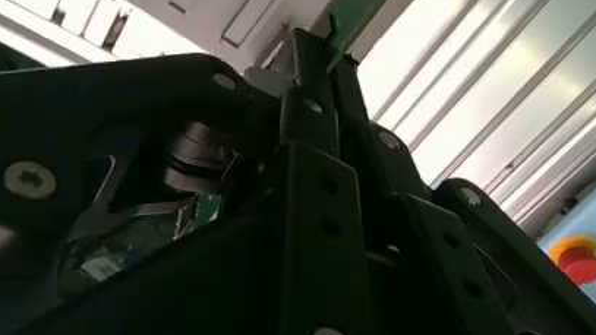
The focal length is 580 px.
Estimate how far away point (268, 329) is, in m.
0.067
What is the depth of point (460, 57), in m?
0.417
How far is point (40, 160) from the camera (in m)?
0.076
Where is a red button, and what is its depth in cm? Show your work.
Position in the image: (577, 261)
Edge pixels: (567, 250), (594, 278)
Size in pixels = √((594 − 567)² + (278 − 250)²) = 39 px
Physical size ≈ 2.8 cm
Distance = focal length × physical size ÷ size in pixels = 580 × 2.8 ÷ 39 = 41.6 cm
